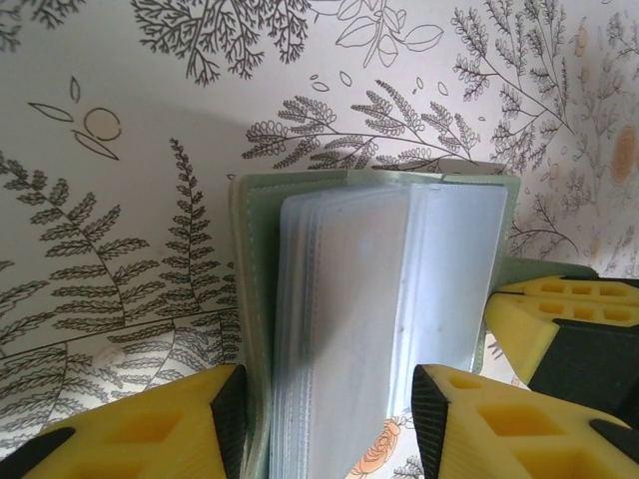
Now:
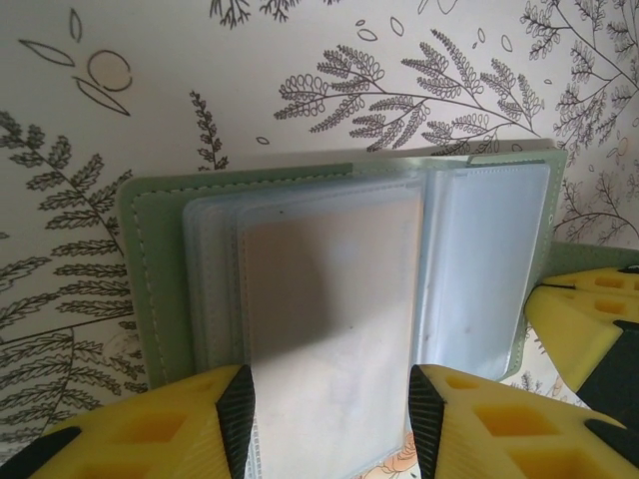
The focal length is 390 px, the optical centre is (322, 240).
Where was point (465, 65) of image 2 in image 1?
[407, 107]
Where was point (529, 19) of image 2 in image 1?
[461, 68]
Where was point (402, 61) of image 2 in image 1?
[352, 106]
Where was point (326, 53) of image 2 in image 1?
[286, 102]
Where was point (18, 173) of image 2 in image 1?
[23, 210]
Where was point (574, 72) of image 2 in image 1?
[504, 110]
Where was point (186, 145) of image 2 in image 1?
[166, 182]
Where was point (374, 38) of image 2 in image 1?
[327, 89]
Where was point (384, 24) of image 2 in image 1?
[335, 77]
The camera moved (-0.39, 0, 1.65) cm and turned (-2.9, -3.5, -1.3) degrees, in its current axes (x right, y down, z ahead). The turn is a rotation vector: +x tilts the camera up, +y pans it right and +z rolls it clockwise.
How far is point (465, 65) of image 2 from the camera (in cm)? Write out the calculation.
Same point in image 1: (407, 107)
Lens distortion: small
Corrected for the turn = (407, 107) rotated by (2.9, 3.5, 1.3) degrees = (438, 85)
Parallax in x = 438 - 465 = -27 px
Pixels from centre = 438 - 322 = 116 px
Depth = (focal length * move right - pixels from centre * move ahead) / parallax = (390 * (-0.39) - 116 * 1.65) / (-27) = (-152.1 - 191.4) / (-27) = -343.5 / (-27) = 12.7 cm
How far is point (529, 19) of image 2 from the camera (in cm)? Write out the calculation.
Same point in image 1: (461, 68)
Lens distortion: small
Corrected for the turn = (461, 68) rotated by (2.9, 3.5, 1.3) degrees = (497, 43)
Parallax in x = 497 - 529 = -32 px
Pixels from centre = 497 - 322 = 175 px
Depth = (focal length * move right - pixels from centre * move ahead) / parallax = (390 * (-0.39) - 175 * 1.65) / (-32) = (-152.1 - 288.75) / (-32) = -440.85 / (-32) = 13.8 cm
